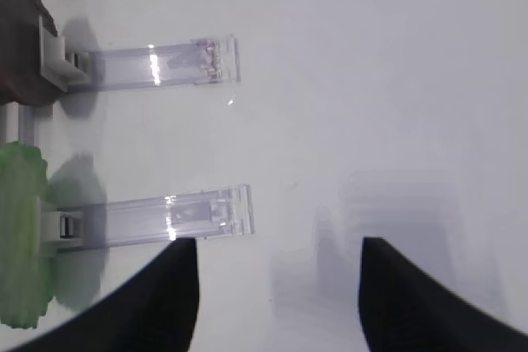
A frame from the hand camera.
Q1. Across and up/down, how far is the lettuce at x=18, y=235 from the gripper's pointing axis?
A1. 6.1 inches to the left; 2.3 inches down

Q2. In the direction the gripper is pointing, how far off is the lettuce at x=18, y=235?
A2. Roughly 4.8 inches

